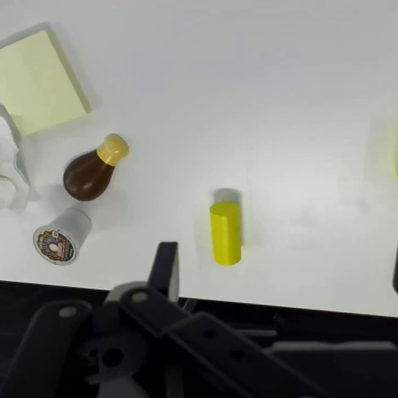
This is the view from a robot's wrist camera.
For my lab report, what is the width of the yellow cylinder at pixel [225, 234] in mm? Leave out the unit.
28

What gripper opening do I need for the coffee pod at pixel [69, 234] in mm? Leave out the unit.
60

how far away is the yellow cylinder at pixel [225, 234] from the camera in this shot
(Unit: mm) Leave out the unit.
390

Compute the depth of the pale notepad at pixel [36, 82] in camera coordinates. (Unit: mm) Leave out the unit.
361

